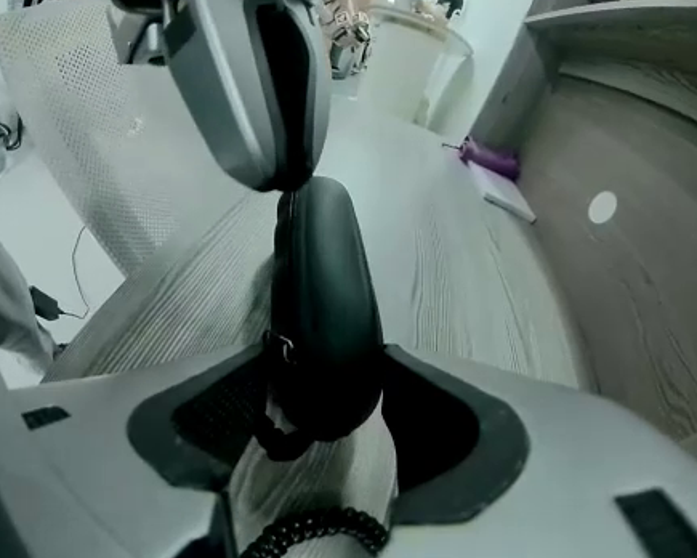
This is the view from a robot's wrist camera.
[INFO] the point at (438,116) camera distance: 1.267m
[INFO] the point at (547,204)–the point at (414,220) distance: 0.310m
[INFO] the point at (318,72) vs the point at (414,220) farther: the point at (414,220)
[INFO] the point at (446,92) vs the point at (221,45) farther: the point at (446,92)
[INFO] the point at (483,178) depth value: 0.424m
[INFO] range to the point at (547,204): 0.371m
